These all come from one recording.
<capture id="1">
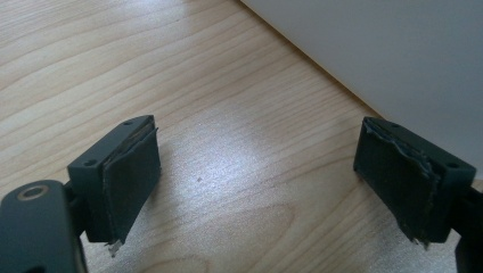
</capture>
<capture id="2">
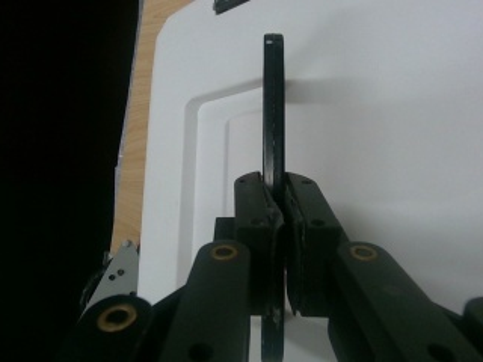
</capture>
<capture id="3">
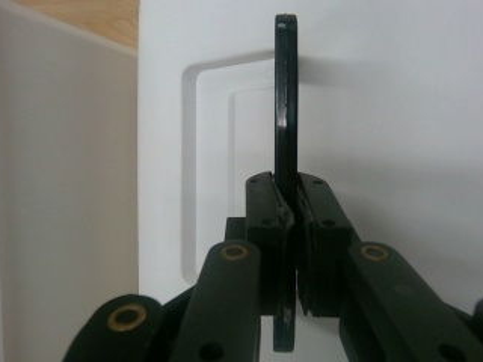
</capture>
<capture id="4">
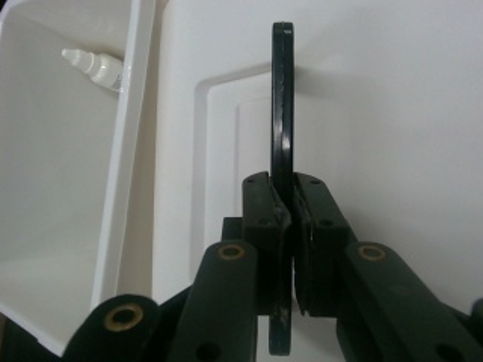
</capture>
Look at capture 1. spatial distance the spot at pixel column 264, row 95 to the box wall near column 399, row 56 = 5.6 cm
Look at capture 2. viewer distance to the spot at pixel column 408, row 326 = 5.2 cm
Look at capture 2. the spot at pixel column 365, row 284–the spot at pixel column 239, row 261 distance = 2.6 cm
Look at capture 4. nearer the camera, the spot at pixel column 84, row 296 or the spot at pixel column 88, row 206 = The spot at pixel column 84, row 296
